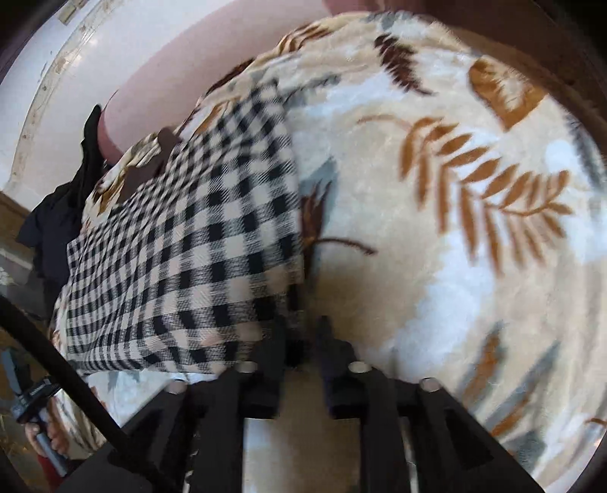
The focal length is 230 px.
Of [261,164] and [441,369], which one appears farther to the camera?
[261,164]

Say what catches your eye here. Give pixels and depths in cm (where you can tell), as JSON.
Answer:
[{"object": "blanket", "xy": [455, 265], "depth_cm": 11.2}, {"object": "dark garment", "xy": [61, 212]}, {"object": "black cable", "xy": [76, 379]}]

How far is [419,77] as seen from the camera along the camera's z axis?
18.2cm

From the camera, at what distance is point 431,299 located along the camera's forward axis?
0.112m

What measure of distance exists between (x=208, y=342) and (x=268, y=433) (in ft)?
0.235

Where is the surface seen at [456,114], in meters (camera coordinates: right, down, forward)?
(0.146, -0.138, 0.149)

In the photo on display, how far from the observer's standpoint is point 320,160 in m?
0.182

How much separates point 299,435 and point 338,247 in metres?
0.121

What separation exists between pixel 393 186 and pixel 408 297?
7.5 cm

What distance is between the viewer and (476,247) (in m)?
0.110

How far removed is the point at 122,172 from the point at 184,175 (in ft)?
1.379

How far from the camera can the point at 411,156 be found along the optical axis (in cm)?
14.2

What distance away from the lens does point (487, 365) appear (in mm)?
84

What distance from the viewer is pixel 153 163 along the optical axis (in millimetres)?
318

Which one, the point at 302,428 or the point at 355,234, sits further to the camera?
the point at 355,234

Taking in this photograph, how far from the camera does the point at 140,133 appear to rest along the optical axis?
0.429 m

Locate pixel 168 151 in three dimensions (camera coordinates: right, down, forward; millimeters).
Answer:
(-207, -174, 295)

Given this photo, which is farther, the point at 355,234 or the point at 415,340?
the point at 355,234
